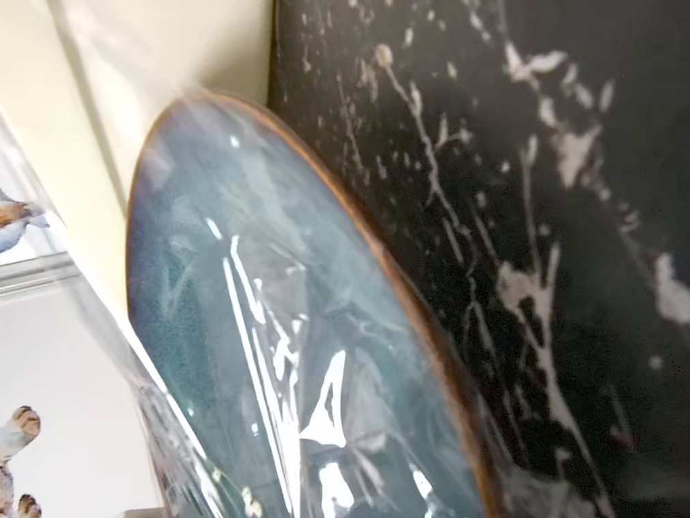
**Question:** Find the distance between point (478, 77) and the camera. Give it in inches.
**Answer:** It's 3.0 in away.

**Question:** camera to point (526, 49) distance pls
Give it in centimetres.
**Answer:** Looks like 6.5 cm.

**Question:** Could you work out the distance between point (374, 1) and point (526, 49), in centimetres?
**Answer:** My estimate is 4.6 cm.

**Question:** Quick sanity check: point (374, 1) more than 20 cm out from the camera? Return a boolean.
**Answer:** False

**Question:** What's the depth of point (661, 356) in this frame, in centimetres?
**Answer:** Approximately 5.2 cm.

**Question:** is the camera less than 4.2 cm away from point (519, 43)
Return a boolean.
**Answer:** False

